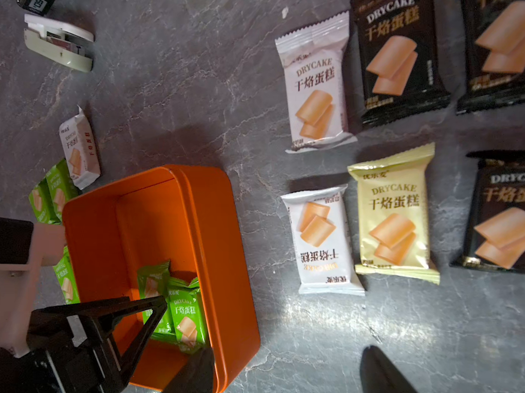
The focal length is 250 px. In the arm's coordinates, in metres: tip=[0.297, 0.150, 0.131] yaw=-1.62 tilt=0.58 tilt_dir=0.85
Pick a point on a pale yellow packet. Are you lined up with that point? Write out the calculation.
Pale yellow packet: pixel (394, 212)
Going straight down, the gripper lands at: (350, 276)
Offset right in the image ≈ 0.029 m
Offset up in the image ≈ 0.047 m
Image right, in the arm's axes = (cos(yaw), sin(yaw)) = (cos(-1.62), sin(-1.62)) = (-0.049, -0.999)
Image up, in the arm's axes = (-sin(yaw), cos(yaw)) = (0.999, -0.049)
Move = offset right * image right + offset up * image up = 0.029 * (-0.049, -0.999) + 0.047 * (0.999, -0.049) = (0.046, -0.031) m
Goal = tip + move = (0.297, 0.150) + (0.046, -0.031) = (0.343, 0.119) m
Length of the move = sqrt(0.046^2 + (-0.031)^2) = 0.055 m
Lined up (within 0.02 m)? 0.055 >= 0.02, so no
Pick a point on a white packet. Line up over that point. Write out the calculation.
White packet: pixel (314, 81)
Going straight down, the gripper lands at: (350, 276)
Offset right in the image ≈ -0.030 m
Offset up in the image ≈ 0.135 m
Image right, in the arm's axes = (cos(yaw), sin(yaw)) = (cos(-1.62), sin(-1.62)) = (-0.049, -0.999)
Image up, in the arm's axes = (-sin(yaw), cos(yaw)) = (0.999, -0.049)
Move = offset right * image right + offset up * image up = -0.030 * (-0.049, -0.999) + 0.135 * (0.999, -0.049) = (0.136, 0.023) m
Goal = tip + move = (0.297, 0.150) + (0.136, 0.023) = (0.433, 0.173) m
Length of the move = sqrt(0.136^2 + 0.023^2) = 0.138 m
Lined up before moving (within 0.02 m)? 0.138 >= 0.02, so no
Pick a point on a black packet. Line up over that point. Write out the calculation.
Black packet: pixel (514, 213)
Going straight down, the gripper lands at: (350, 276)
Offset right in the image ≈ 0.092 m
Offset up in the image ≈ 0.050 m
Image right, in the arm's axes = (cos(yaw), sin(yaw)) = (cos(-1.62), sin(-1.62)) = (-0.049, -0.999)
Image up, in the arm's axes = (-sin(yaw), cos(yaw)) = (0.999, -0.049)
Move = offset right * image right + offset up * image up = 0.092 * (-0.049, -0.999) + 0.050 * (0.999, -0.049) = (0.045, -0.094) m
Goal = tip + move = (0.297, 0.150) + (0.045, -0.094) = (0.342, 0.056) m
Length of the move = sqrt(0.045^2 + (-0.094)^2) = 0.104 m
Lined up before moving (within 0.02 m)? 0.104 >= 0.02, so no
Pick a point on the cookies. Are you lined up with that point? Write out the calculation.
Cookies: pixel (402, 58)
Going straight down, the gripper lands at: (350, 276)
Offset right in the image ≈ 0.029 m
Offset up in the image ≈ 0.139 m
Image right, in the arm's axes = (cos(yaw), sin(yaw)) = (cos(-1.62), sin(-1.62)) = (-0.049, -0.999)
Image up, in the arm's axes = (-sin(yaw), cos(yaw)) = (0.999, -0.049)
Move = offset right * image right + offset up * image up = 0.029 * (-0.049, -0.999) + 0.139 * (0.999, -0.049) = (0.137, -0.036) m
Goal = tip + move = (0.297, 0.150) + (0.137, -0.036) = (0.434, 0.114) m
Length of the move = sqrt(0.137^2 + (-0.036)^2) = 0.142 m
Lined up (within 0.02 m)? 0.142 >= 0.02, so no
